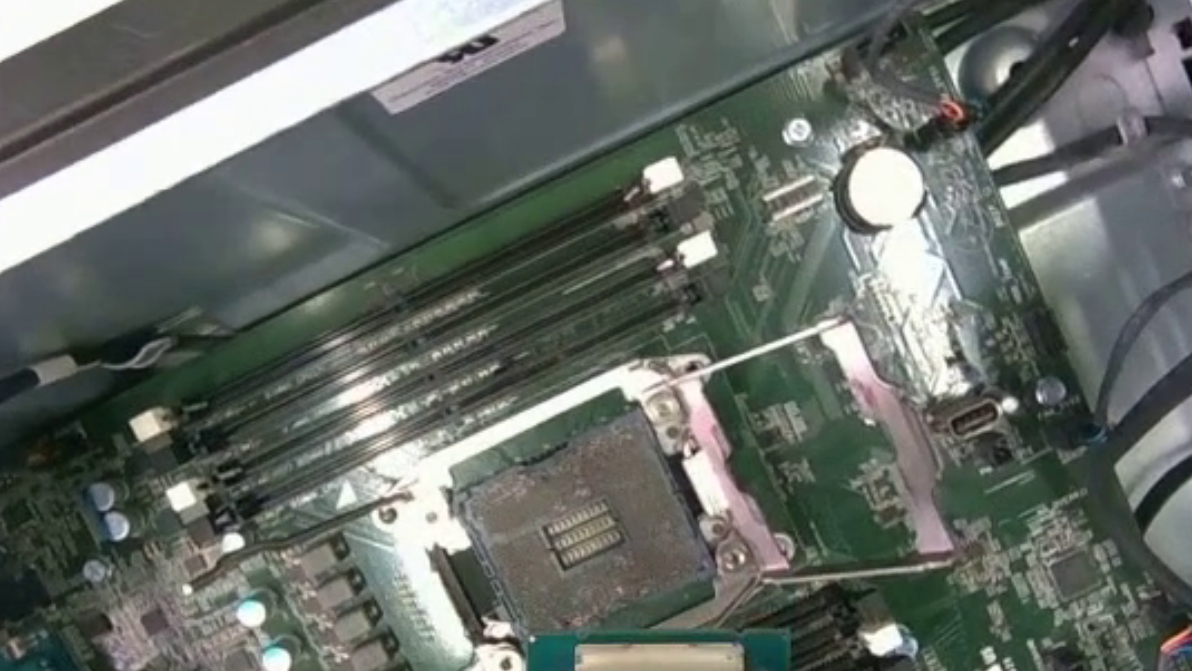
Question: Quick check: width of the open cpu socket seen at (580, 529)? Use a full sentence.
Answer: The open cpu socket seen at (580, 529) has a width of 0.056 meters.

